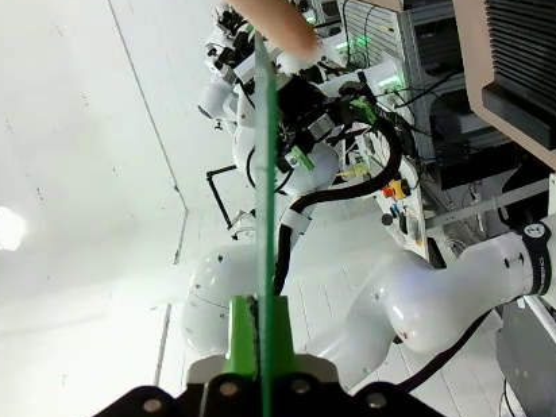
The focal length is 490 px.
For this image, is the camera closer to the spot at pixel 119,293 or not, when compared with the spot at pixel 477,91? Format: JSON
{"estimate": false}
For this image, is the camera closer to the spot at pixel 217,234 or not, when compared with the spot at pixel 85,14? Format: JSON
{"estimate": false}
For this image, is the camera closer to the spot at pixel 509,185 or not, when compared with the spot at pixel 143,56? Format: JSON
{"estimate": true}
